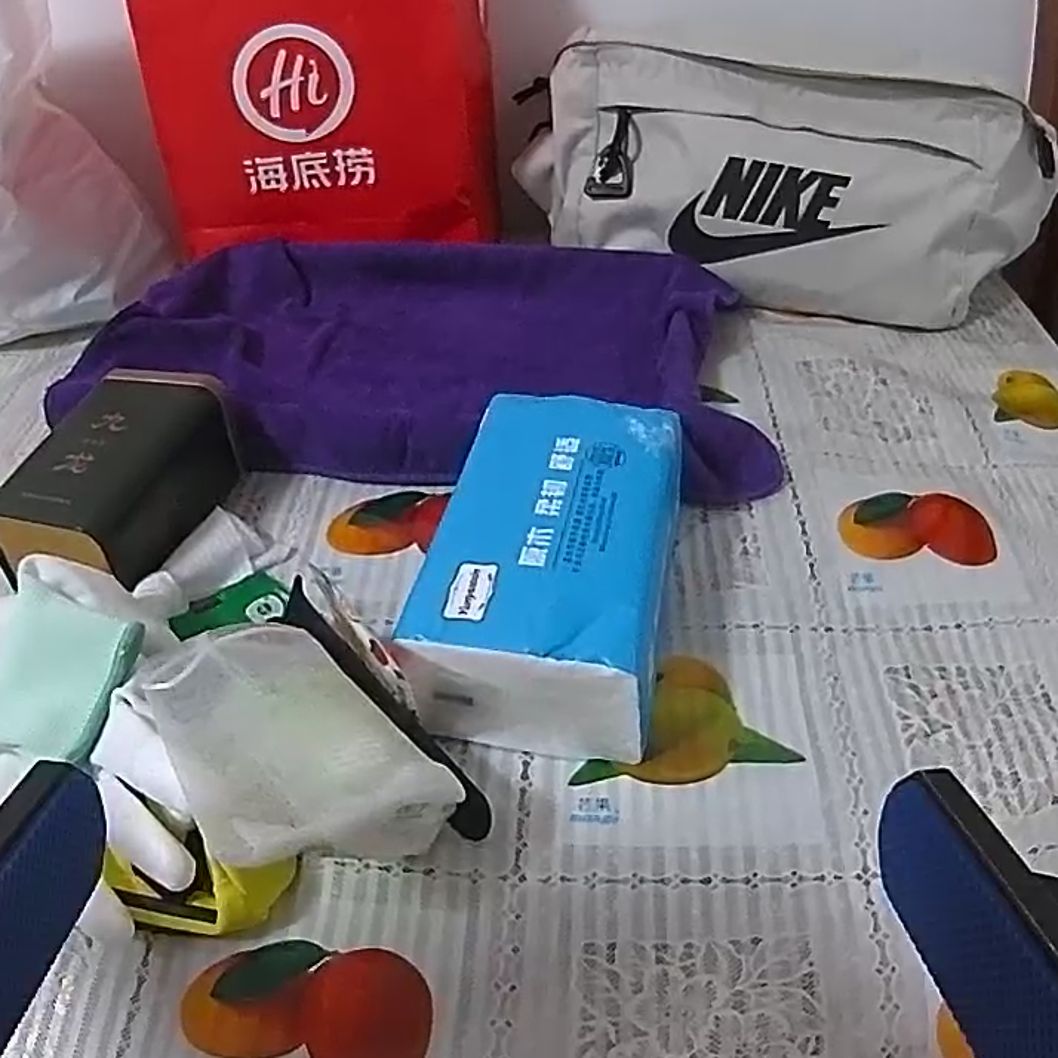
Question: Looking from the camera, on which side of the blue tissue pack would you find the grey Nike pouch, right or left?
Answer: right

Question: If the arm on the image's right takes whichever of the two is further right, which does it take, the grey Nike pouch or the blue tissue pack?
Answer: the grey Nike pouch

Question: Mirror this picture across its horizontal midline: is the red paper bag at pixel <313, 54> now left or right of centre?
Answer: left

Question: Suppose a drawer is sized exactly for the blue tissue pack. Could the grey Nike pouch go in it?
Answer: no

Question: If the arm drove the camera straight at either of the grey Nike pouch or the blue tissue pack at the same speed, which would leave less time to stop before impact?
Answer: the blue tissue pack

